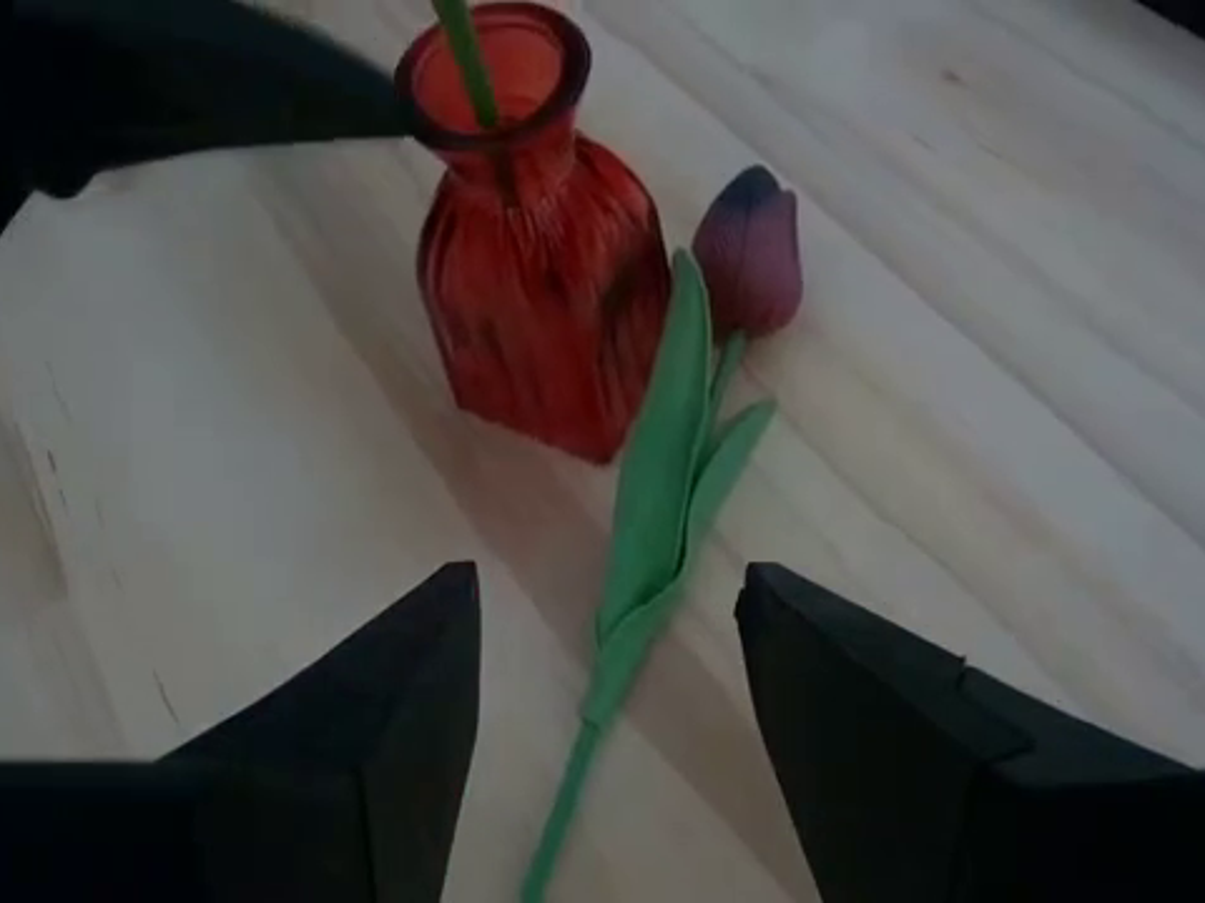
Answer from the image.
The estimated width of the maroon tulip at (751, 252) is 3cm.
Lengthwise, the maroon tulip at (751, 252) comes in at around 4cm.
